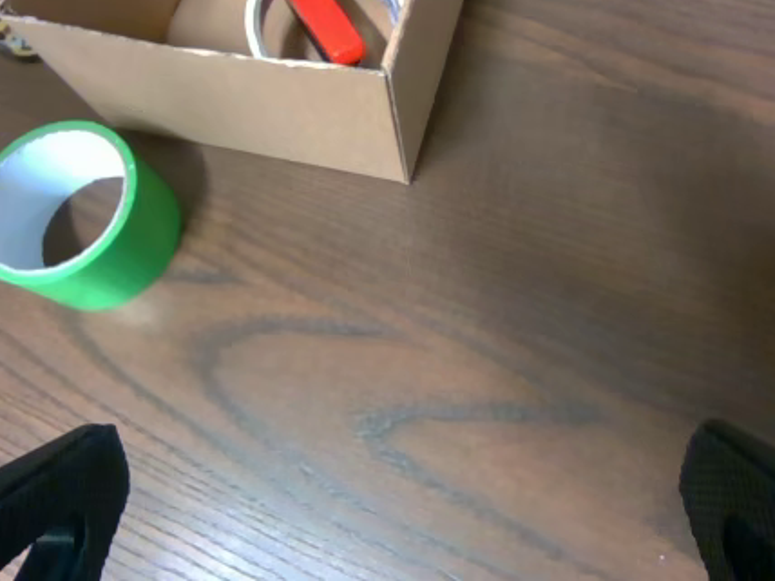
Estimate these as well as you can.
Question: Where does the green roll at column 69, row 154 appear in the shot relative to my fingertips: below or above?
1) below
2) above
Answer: 2

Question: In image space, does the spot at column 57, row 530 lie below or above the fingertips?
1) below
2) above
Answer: 1

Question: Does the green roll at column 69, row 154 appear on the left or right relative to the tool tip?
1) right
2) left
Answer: 2

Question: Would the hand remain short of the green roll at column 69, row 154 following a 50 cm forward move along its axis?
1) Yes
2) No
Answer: 2

